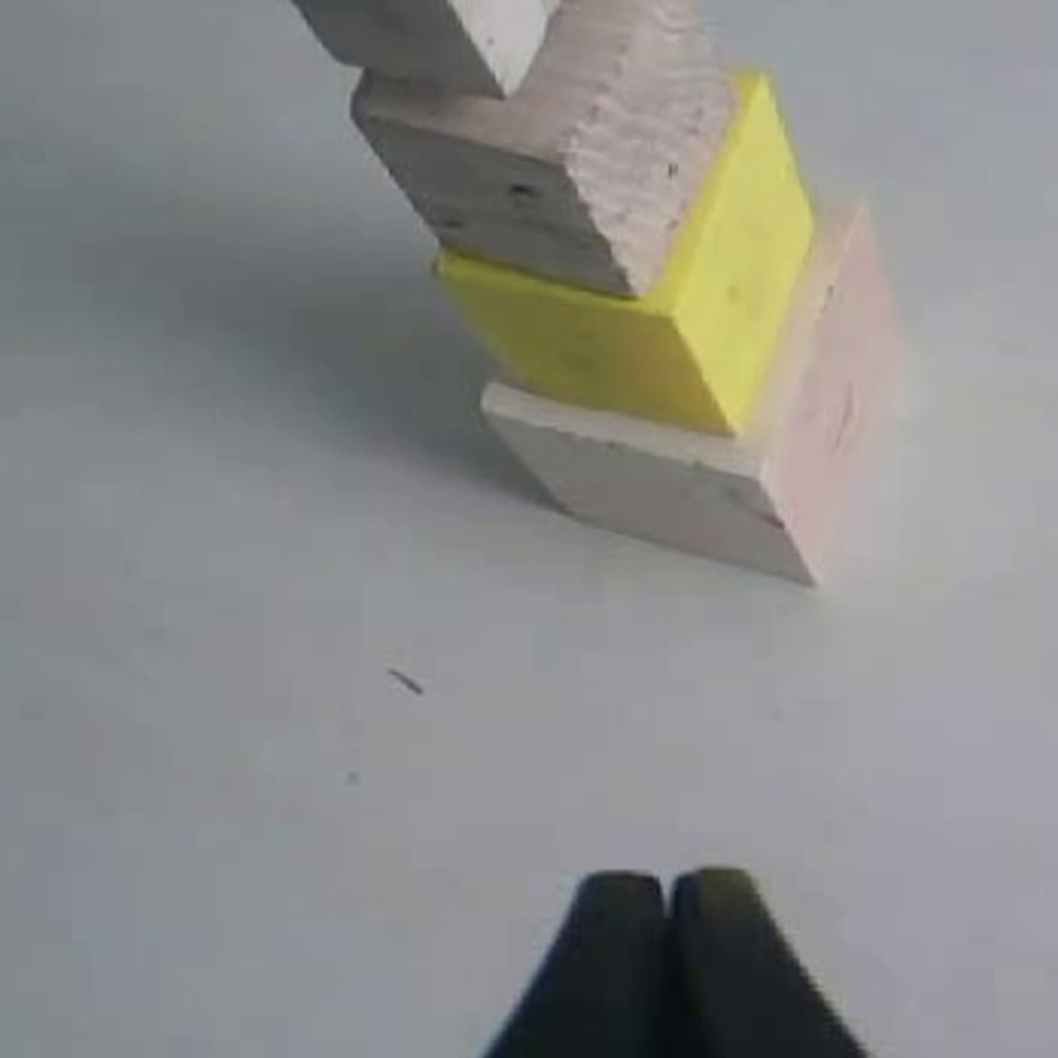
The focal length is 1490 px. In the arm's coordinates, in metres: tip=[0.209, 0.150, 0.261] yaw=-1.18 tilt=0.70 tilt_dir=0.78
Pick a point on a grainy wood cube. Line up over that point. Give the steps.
Grainy wood cube: at (570, 177)
Where the gripper would land: (965, 1001)
Gap right in the image ~ -0.050 m
Gap up in the image ~ 0.139 m
Image right, in the arm's axes = (cos(yaw), sin(yaw)) = (cos(-1.18), sin(-1.18)) = (0.381, -0.925)
Image up, in the arm's axes = (-sin(yaw), cos(yaw)) = (0.925, 0.381)
Move = gap right * image right + gap up * image up = -0.050 * (0.381, -0.925) + 0.139 * (0.925, 0.381) = (0.110, 0.099) m
Goal = tip + move = (0.209, 0.150) + (0.110, 0.099) = (0.319, 0.249) m
Distance to move = sqrt(0.110**2 + 0.099**2) = 0.148 m
Lined up before the move (within 0.02 m)? 0.148 >= 0.02, so no
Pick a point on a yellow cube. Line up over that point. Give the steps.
Yellow cube: at (676, 354)
Where the gripper would land: (965, 1001)
Gap right in the image ~ -0.046 m
Gap up in the image ~ 0.132 m
Image right, in the arm's axes = (cos(yaw), sin(yaw)) = (cos(-1.18), sin(-1.18)) = (0.381, -0.925)
Image up, in the arm's axes = (-sin(yaw), cos(yaw)) = (0.925, 0.381)
Move = gap right * image right + gap up * image up = -0.046 * (0.381, -0.925) + 0.132 * (0.925, 0.381) = (0.105, 0.093) m
Goal = tip + move = (0.209, 0.150) + (0.105, 0.093) = (0.314, 0.243) m
Distance to move = sqrt(0.105**2 + 0.093**2) = 0.140 m
Lined up before the move (within 0.02 m)? 0.140 >= 0.02, so no
